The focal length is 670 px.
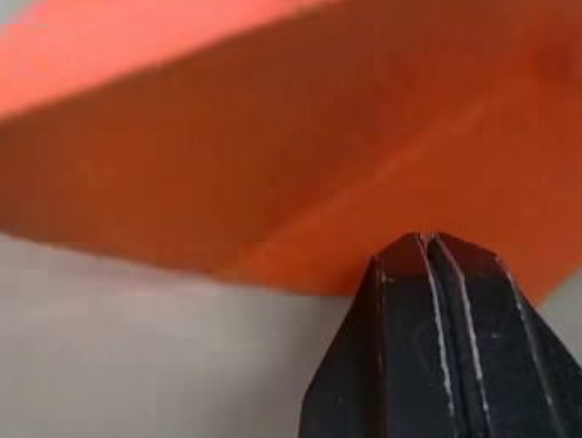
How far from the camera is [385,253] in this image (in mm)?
80

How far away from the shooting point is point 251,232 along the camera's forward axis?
10.6 centimetres

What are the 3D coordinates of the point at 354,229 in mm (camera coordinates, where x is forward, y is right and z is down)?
(106, 10, 2)

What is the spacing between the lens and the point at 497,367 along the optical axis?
6.2 cm

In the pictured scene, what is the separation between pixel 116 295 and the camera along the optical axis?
0.348ft

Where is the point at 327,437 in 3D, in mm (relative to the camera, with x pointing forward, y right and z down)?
(61, 3, 20)

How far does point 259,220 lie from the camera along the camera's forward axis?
0.106 metres

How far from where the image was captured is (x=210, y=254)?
0.345 feet

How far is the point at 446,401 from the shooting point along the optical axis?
0.060 meters

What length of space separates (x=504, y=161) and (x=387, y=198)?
0.028 m

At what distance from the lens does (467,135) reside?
0.411 feet

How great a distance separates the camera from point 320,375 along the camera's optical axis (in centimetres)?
6.7

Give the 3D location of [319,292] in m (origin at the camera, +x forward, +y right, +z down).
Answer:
(0.103, 0.004, 0.011)
